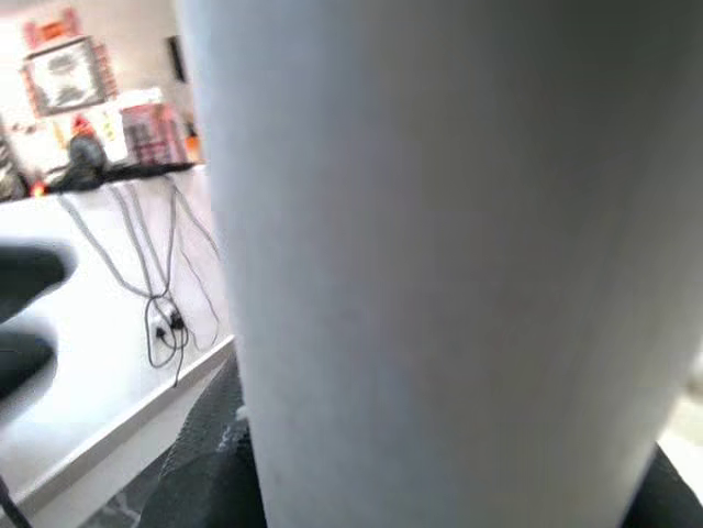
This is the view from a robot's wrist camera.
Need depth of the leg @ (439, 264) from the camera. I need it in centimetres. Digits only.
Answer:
4.4
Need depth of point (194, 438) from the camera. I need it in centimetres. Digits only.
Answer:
6.4
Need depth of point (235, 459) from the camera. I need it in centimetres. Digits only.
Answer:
6.2
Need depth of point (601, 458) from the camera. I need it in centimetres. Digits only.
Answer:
5.6
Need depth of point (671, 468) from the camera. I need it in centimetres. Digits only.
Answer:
6.3
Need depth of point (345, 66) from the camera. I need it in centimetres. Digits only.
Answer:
4.0
